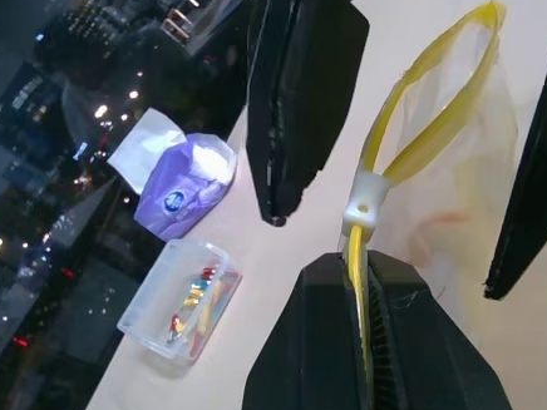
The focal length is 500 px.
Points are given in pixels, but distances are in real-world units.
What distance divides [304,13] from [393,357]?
0.075 meters

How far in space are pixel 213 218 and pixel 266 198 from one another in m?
0.481

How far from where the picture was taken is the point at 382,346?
0.228 feet

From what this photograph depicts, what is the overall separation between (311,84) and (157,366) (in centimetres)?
41.2

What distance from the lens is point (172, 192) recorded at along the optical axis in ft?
1.995

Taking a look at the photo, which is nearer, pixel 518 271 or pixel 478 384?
pixel 478 384

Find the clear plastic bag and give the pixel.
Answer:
[454, 164]

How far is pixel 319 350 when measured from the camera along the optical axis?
0.217ft

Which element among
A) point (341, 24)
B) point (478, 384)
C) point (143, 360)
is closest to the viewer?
point (478, 384)

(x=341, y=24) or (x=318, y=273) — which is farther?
(x=341, y=24)

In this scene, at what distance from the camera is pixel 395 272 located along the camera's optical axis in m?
0.083

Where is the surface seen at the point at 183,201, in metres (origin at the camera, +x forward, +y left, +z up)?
(0.603, 0.108, 0.004)

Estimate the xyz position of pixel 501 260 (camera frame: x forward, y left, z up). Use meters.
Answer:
(0.090, -0.043, -0.010)

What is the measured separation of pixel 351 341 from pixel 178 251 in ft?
1.469

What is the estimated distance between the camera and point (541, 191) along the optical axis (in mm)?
86

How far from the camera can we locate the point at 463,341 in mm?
68

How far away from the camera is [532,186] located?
8.6cm

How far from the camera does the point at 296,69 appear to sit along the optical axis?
0.342 feet
